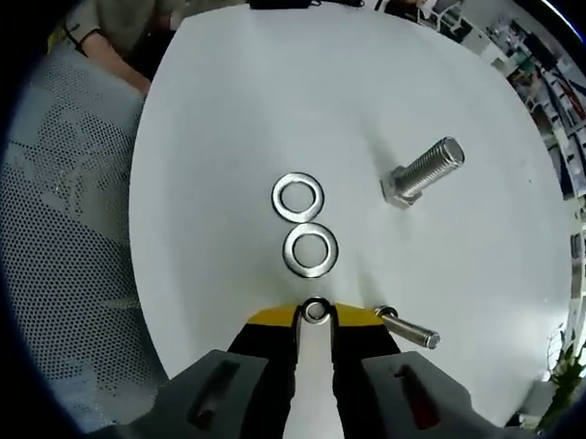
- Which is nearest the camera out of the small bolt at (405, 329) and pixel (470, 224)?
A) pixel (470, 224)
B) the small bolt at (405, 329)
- B) the small bolt at (405, 329)
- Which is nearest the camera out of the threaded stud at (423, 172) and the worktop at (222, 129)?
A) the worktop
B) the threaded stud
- B) the threaded stud
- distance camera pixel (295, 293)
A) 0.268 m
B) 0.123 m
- B) 0.123 m
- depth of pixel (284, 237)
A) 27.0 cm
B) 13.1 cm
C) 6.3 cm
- B) 13.1 cm
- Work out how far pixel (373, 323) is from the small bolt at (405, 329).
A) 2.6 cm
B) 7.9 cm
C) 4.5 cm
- A) 2.6 cm
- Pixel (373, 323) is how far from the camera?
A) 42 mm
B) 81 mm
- B) 81 mm
